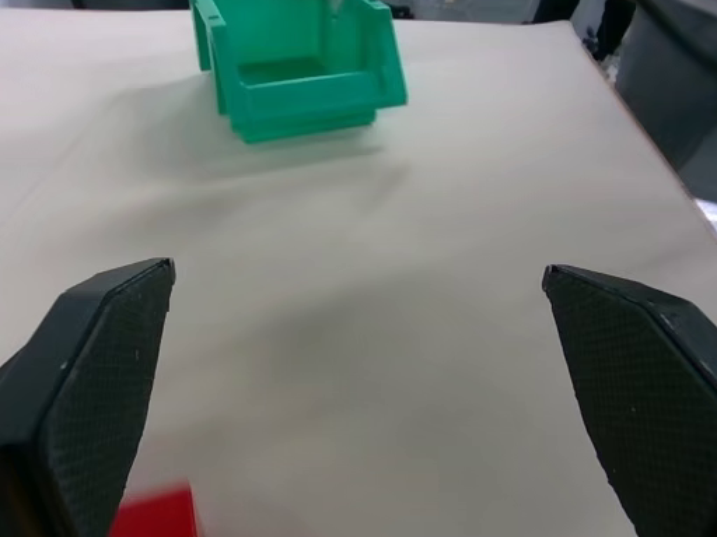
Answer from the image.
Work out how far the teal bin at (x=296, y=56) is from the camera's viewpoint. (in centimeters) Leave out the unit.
47.7
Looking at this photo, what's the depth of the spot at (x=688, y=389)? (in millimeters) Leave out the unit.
69
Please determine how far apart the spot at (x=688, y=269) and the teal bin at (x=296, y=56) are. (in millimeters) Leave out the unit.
344
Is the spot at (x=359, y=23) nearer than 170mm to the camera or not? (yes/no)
No.
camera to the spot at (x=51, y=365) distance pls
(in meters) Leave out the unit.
0.062
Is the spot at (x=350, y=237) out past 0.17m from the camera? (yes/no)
Yes.
